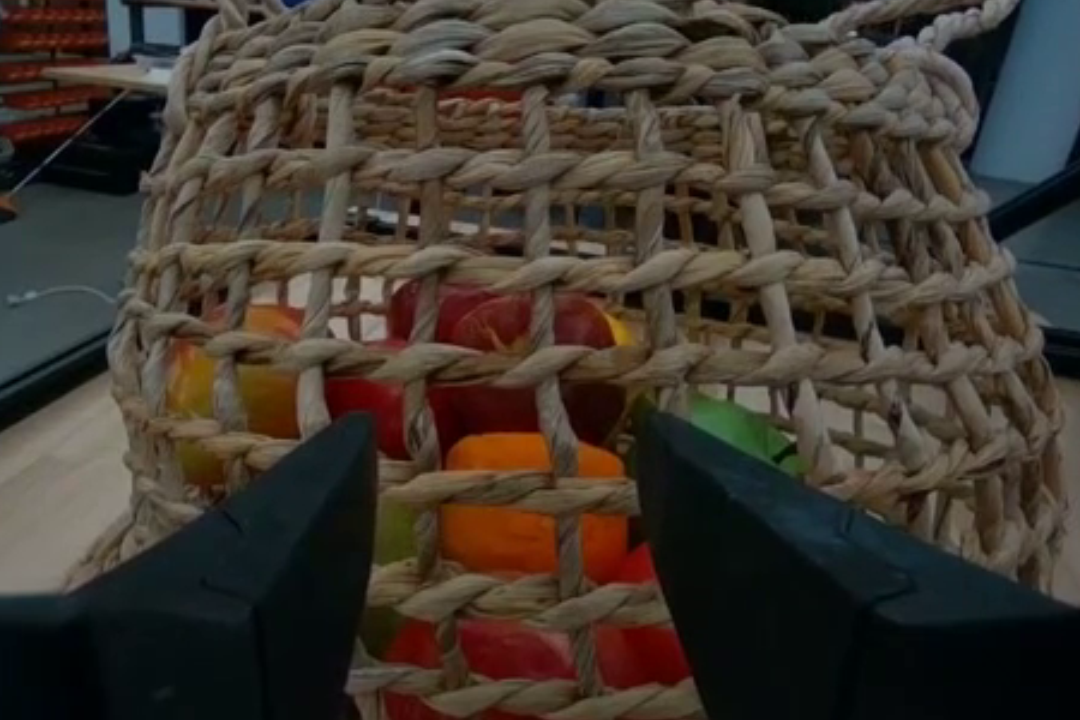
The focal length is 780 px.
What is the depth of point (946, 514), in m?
0.166
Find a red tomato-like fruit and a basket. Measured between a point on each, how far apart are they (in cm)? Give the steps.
Red tomato-like fruit: at (510, 649), depth ≈ 15.8 cm
Basket: at (793, 265), depth ≈ 15.1 cm
Offset in the image plane ≈ 9.5 cm
Depth offset = 15.8 − 15.1 = 0.7 cm
Distance = √(offset in the image plane² + depth offset²) = √(9.5² + 0.7²) = 9.5 cm
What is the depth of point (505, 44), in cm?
17.0
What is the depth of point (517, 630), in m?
0.157
